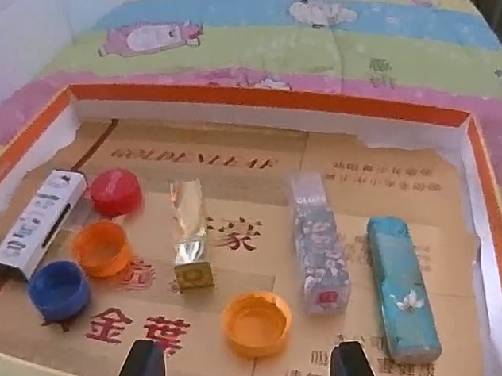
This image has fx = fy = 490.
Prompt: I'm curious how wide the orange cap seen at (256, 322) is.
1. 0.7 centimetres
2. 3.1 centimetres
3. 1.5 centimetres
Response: 2. 3.1 centimetres

